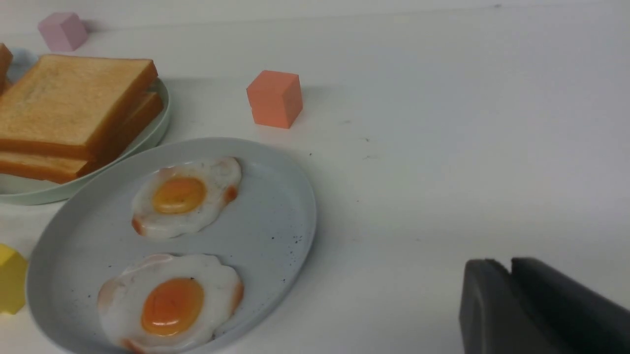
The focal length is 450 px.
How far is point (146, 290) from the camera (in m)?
0.27
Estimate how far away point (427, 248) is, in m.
0.28
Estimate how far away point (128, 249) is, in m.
0.30
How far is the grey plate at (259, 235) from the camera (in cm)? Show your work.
Actual span ≈ 18.1 cm
Edge pixels: (36, 246), (311, 245)
Span in pixels = √((311 - 36)² + (246 - 245)²) = 275 px
Distance = focal length × actual span / span in pixels = 450 × 18.1 / 275 = 29.6 cm
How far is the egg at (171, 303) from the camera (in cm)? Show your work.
Actual span ≈ 8.6 cm
Edge pixels: (97, 303), (238, 303)
Span in pixels = 238 - 97 = 141 px
Distance = focal length × actual span / span in pixels = 450 × 8.6 / 141 = 27.4 cm
